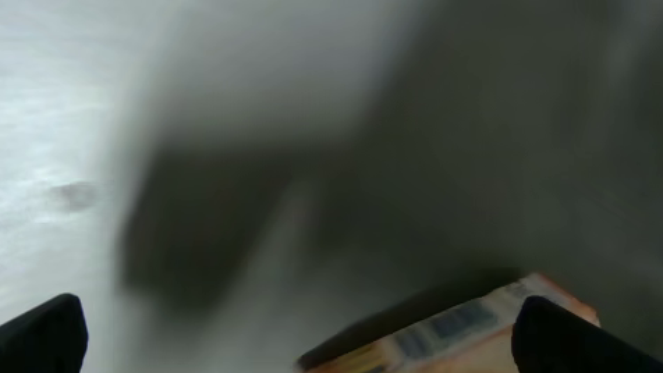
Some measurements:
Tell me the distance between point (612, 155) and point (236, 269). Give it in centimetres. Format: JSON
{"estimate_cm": 10.2}

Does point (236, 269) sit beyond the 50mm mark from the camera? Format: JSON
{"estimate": true}

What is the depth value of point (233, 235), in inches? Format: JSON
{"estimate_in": 4.3}

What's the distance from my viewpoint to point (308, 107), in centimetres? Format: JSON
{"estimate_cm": 10.2}

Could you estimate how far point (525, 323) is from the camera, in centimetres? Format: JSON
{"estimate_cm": 9.8}

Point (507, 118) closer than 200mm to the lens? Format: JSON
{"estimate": true}

